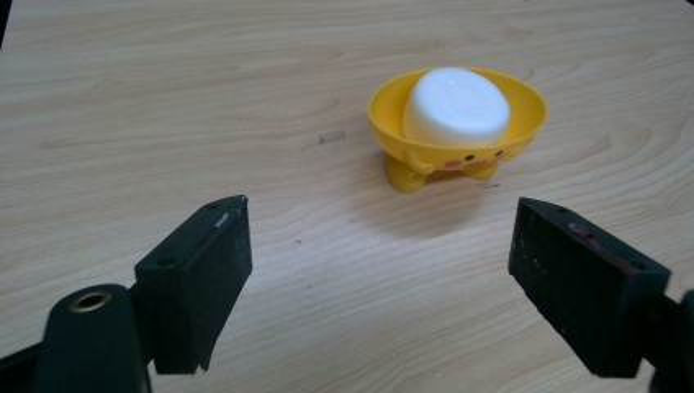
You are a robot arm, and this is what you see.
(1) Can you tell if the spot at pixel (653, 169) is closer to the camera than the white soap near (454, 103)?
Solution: no
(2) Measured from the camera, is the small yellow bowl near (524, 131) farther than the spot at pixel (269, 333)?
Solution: yes
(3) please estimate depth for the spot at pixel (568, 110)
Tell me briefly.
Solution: The distance from the camera to the spot at pixel (568, 110) is 33.1 centimeters.
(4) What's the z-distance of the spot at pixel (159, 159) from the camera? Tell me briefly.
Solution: Along the camera's viewing axis, the spot at pixel (159, 159) is 24.7 centimeters out.
